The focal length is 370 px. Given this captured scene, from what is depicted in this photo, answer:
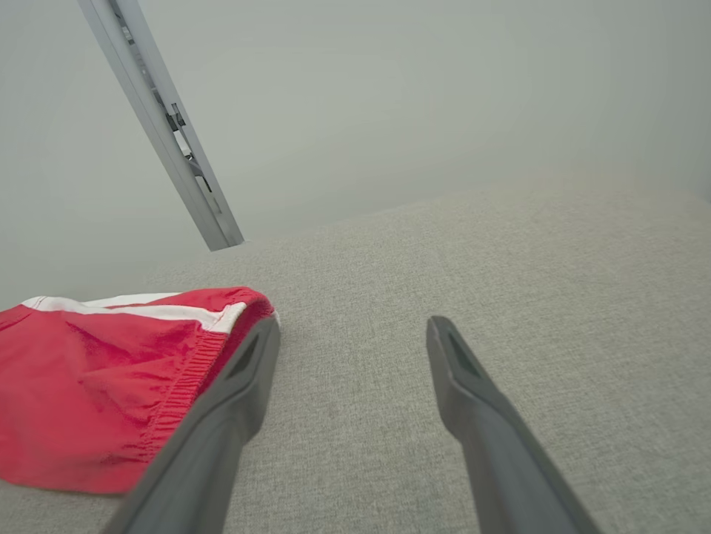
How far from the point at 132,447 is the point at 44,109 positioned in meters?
0.656

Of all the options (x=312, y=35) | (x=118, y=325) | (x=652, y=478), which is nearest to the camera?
(x=652, y=478)

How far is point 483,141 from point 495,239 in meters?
0.410

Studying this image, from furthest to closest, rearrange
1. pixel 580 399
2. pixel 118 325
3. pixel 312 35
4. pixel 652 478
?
pixel 312 35, pixel 118 325, pixel 580 399, pixel 652 478

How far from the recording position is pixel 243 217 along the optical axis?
28.01 inches

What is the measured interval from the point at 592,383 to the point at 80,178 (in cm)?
78.7

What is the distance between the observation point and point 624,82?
0.615 meters

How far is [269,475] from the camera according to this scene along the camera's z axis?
16.8 centimetres

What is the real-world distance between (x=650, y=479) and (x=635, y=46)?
70.1 cm

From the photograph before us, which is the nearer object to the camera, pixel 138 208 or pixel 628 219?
pixel 628 219

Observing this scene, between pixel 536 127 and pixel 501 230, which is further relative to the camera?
pixel 536 127

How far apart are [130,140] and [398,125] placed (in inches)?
17.69

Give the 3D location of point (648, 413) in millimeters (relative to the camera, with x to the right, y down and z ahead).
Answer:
(134, 67, 160)

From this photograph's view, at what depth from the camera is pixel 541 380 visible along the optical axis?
18.5cm

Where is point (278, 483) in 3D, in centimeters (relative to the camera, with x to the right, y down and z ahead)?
(-3.7, 10.3, 16.5)

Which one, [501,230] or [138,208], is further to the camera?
[138,208]

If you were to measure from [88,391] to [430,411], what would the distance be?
209 mm

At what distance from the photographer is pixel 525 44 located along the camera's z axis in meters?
0.583

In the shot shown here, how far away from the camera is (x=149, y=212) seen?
0.679 metres

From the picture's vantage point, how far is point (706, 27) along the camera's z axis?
0.574 m

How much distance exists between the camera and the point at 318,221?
719 mm

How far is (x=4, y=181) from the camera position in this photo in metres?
0.626

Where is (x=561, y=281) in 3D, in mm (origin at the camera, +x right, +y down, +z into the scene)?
(139, 10, 249)
